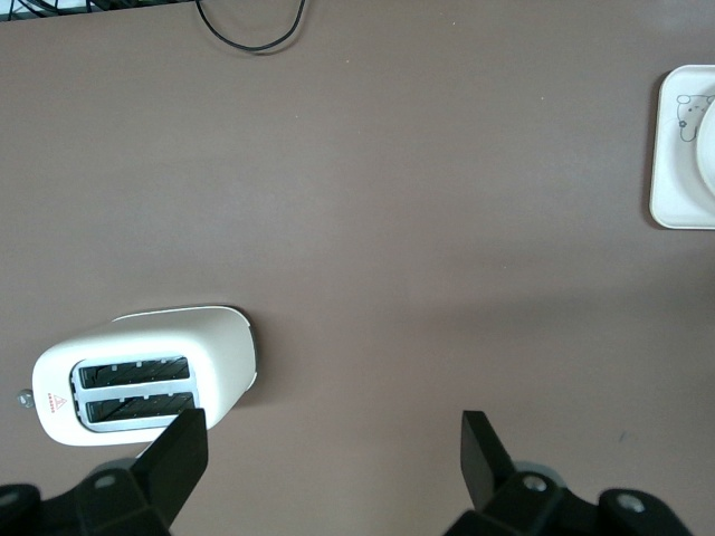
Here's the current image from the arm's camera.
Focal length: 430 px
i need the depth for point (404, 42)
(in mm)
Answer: 599 mm.
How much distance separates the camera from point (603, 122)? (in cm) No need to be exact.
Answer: 60 cm.
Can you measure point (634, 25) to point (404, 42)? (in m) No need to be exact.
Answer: 0.32 m.
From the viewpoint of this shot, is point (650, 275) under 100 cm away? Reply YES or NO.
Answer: YES.
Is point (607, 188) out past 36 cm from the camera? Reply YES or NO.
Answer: YES.
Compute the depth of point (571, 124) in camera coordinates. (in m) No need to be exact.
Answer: 0.60 m.
